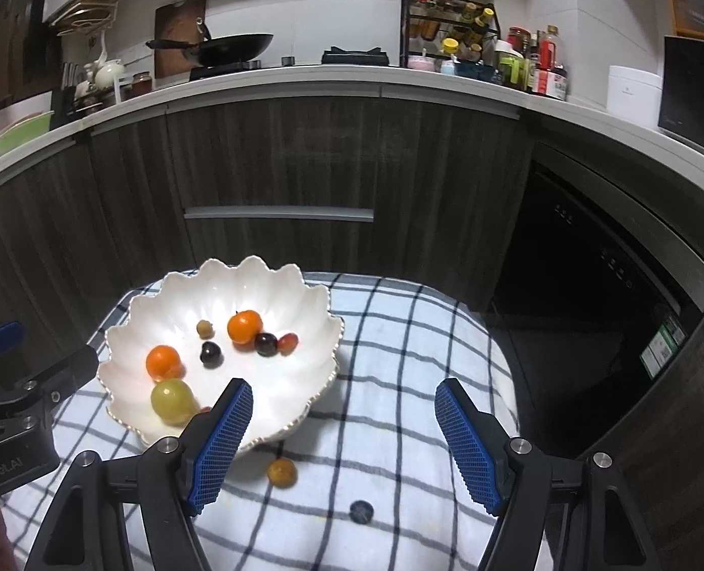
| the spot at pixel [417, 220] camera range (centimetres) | 84.0 |
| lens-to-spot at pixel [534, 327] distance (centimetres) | 66.1 |
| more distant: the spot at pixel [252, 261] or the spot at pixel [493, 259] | spot at pixel [493, 259] |
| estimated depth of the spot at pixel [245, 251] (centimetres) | 93.8 |
